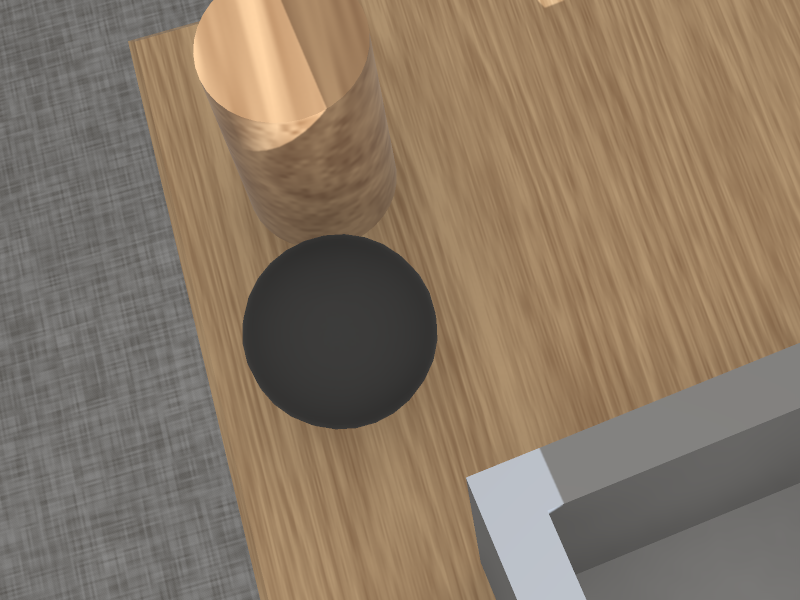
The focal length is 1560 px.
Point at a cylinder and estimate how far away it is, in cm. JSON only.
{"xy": [300, 112], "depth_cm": 31.3}
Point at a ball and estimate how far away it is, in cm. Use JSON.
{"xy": [339, 331], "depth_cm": 32.1}
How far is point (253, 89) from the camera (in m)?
0.316
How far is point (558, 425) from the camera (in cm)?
35.3
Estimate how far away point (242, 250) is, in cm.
37.5
